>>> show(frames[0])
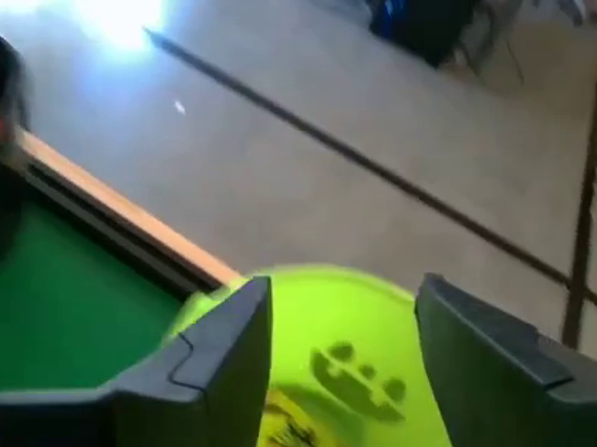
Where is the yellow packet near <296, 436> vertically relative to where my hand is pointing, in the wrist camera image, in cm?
Shift 15.6 cm down to line up.

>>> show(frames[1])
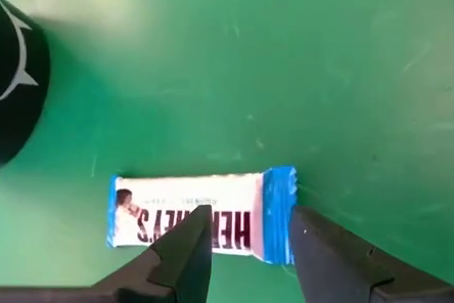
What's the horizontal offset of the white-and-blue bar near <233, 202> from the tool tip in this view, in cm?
0.7 cm to the left, approximately.

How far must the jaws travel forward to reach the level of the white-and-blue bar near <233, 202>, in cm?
I'd say 1.2 cm.

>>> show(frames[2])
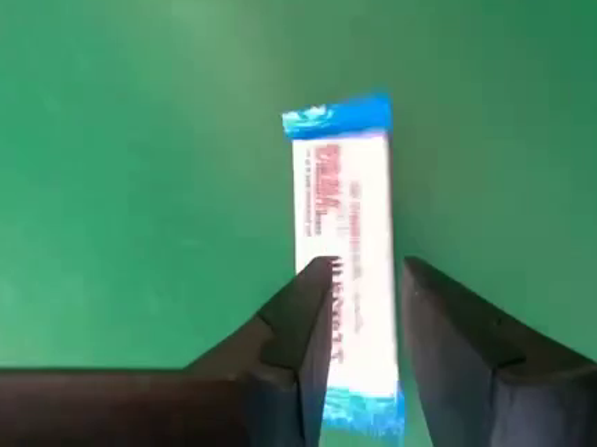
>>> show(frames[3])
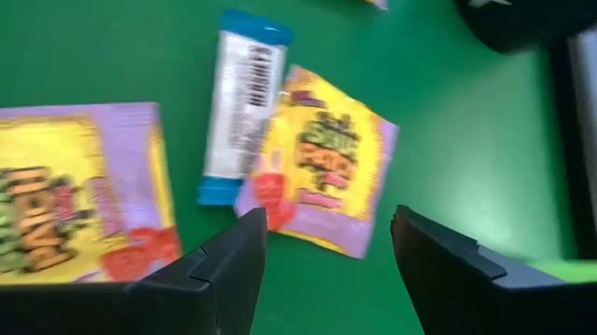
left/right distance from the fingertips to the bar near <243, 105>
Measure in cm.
3.8 cm to the left to line up with the bar near <243, 105>.

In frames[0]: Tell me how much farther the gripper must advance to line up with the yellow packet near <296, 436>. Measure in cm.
10.7 cm from the fingertips.

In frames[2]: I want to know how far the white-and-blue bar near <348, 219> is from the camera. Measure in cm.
12.1 cm or so.

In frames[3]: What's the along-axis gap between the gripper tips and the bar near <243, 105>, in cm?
Roughly 4.6 cm ahead of the tips.

